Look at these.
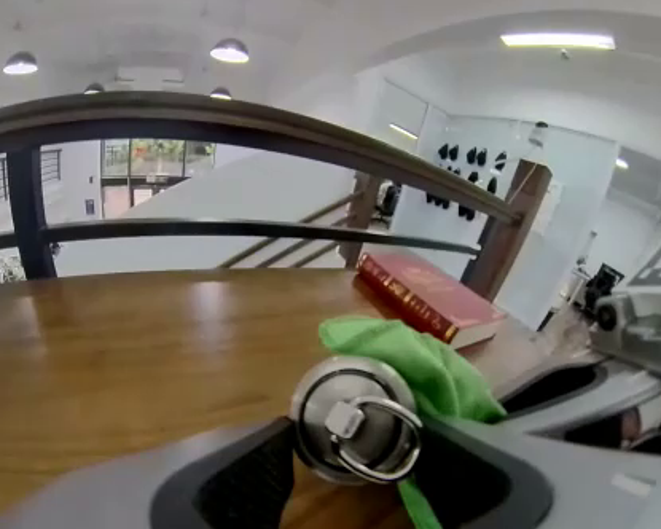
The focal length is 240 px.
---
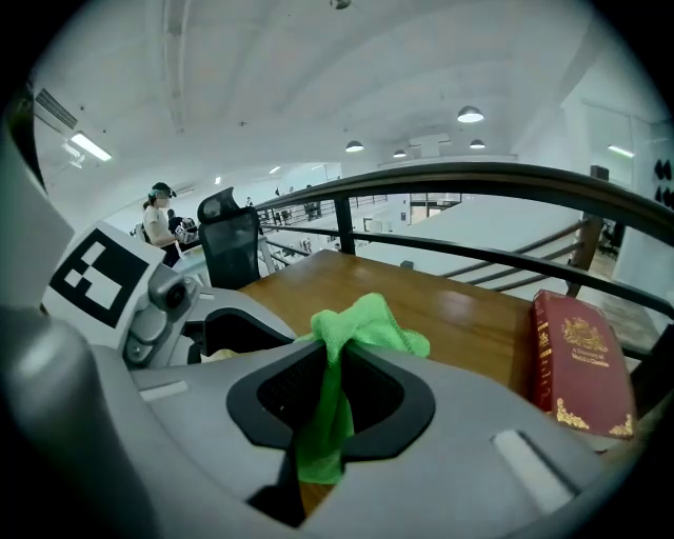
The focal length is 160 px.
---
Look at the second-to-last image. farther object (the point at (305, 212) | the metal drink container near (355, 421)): The point at (305, 212).
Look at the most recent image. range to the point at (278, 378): 0.06 m.
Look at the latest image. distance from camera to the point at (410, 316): 0.28 m.
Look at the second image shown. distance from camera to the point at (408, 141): 4.53 m.
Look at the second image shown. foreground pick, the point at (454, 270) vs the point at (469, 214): The point at (469, 214).
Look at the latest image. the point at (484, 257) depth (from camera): 0.34 m.
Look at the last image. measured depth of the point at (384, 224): 6.25 m.
